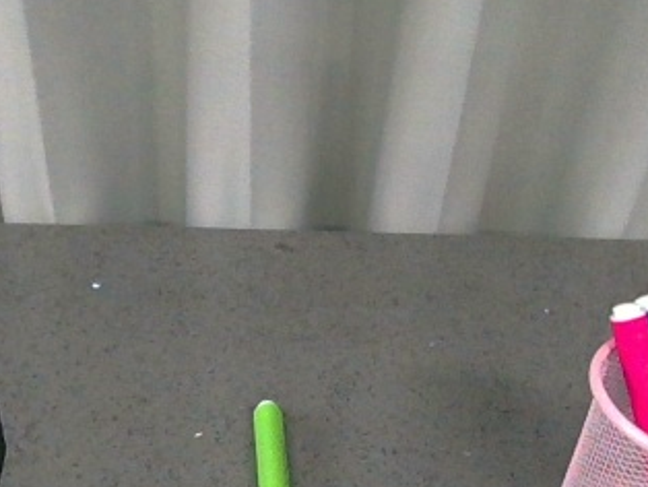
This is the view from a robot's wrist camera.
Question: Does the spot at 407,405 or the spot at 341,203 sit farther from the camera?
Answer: spot at 341,203

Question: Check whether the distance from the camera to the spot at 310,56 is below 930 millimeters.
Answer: Yes.

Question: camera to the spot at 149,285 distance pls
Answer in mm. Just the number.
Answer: 568

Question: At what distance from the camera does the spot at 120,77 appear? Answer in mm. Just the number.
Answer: 605

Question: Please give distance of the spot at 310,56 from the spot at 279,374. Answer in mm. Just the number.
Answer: 228

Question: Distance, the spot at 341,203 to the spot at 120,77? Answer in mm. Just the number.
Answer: 204

